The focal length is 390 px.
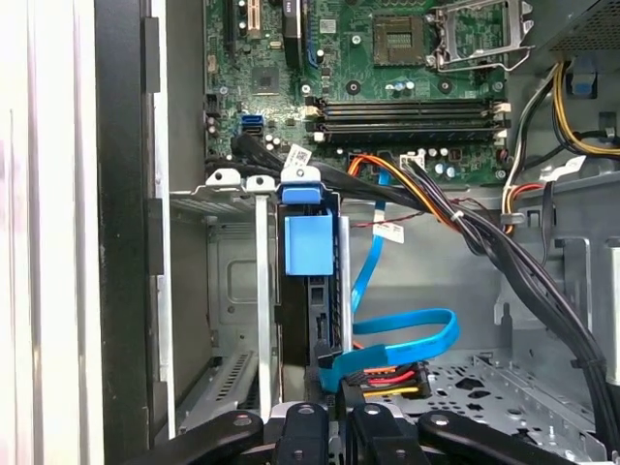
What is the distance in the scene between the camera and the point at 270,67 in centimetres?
31.1

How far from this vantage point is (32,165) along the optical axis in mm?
330

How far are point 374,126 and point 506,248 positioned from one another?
0.449 ft

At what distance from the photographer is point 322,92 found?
31.2 centimetres

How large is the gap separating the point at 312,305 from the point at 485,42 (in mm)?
273

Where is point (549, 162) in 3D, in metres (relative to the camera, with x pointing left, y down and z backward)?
(-0.202, -0.062, -0.318)

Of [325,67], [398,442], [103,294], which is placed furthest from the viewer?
[325,67]

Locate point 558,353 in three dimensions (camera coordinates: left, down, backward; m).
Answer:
(-0.172, 0.080, -0.261)

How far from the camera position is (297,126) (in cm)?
31.1

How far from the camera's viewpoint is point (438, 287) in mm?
329

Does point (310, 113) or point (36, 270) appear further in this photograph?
point (36, 270)

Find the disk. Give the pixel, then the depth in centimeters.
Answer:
[311, 291], 17.6 centimeters

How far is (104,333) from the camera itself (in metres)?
0.154

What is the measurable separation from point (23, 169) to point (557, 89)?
0.443 metres

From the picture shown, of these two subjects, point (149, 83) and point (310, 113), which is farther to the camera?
point (310, 113)

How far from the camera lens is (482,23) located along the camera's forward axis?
31.1cm

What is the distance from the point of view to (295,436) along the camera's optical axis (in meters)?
0.097

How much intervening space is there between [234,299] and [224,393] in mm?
108
